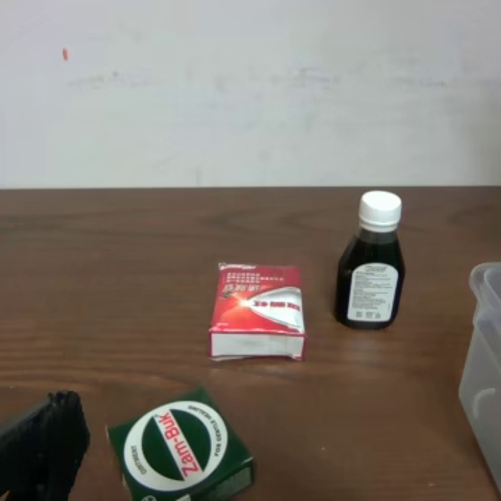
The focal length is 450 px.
<question>For someone behind the camera facing the same way, is the white cap at pixel [379, 202] on their left-hand side?</question>
<answer>no</answer>
<question>Is the white cap at pixel [379, 202] inside a full-height crop that spans from the image's right edge to the gripper?</question>
<answer>yes</answer>
